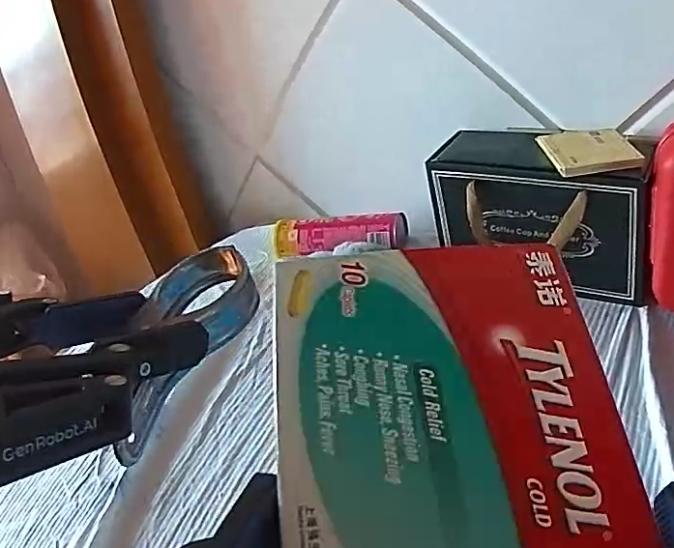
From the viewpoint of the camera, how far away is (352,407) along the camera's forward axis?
0.115 m

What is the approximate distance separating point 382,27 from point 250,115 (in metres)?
0.324

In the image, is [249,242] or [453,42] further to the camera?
[249,242]

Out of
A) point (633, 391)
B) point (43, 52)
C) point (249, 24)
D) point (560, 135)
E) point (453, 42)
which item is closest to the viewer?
point (633, 391)

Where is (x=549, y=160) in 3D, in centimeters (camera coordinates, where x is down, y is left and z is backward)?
(-13.6, -24.3, -65.8)

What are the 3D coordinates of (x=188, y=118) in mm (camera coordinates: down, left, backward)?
(-305, 301, -1127)

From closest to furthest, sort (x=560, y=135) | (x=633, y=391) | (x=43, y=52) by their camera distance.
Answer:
(x=633, y=391) → (x=560, y=135) → (x=43, y=52)

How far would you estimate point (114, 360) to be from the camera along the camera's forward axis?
193 millimetres

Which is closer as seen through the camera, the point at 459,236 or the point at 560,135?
the point at 560,135

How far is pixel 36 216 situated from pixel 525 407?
1.863m

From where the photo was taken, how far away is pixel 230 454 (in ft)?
2.189

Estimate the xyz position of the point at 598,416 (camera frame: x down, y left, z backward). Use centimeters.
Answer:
(2.9, -5.3, -11.1)

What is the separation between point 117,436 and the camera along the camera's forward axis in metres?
0.173

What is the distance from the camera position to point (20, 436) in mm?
145

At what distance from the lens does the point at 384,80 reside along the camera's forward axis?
0.855 m

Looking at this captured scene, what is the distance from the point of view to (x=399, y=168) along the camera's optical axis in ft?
3.060

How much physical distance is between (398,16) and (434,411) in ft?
2.541

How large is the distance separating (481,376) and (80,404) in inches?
4.58

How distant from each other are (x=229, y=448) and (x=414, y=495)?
0.611 m

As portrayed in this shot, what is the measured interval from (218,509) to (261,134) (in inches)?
26.37

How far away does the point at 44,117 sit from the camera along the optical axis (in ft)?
3.678

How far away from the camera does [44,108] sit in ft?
3.627
